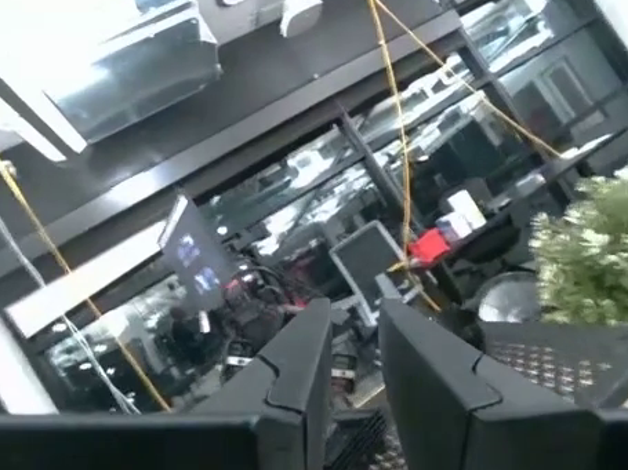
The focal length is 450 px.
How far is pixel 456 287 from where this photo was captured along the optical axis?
3.23m

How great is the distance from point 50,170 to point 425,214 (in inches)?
120.43

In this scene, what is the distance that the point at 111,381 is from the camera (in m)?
3.48

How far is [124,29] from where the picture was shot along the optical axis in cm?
281.2

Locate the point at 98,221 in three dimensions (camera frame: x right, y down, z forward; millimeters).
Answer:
(-1639, -105, 3418)

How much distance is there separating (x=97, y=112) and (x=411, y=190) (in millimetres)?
2565

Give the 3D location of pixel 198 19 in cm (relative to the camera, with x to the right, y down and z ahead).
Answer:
(-76.5, -142.1, 296.6)

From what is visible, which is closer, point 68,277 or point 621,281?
point 621,281

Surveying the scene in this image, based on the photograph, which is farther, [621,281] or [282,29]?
[282,29]

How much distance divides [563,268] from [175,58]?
326.2cm

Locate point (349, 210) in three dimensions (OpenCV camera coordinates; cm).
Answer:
(31.3, -21.5, 390.3)

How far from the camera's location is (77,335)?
11.457 ft

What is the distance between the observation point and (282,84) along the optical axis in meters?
3.71

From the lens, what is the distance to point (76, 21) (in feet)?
8.38

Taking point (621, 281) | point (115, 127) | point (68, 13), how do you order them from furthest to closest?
1. point (115, 127)
2. point (68, 13)
3. point (621, 281)

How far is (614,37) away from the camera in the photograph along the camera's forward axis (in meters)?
4.28

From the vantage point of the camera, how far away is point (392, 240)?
3.32 meters

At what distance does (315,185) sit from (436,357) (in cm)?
381.7

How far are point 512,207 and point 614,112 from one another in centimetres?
264.5

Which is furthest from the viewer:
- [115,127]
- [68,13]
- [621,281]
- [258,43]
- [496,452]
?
[258,43]

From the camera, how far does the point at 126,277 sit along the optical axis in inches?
140.43

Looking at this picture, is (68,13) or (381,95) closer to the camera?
(68,13)

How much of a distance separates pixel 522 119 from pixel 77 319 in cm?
420.4
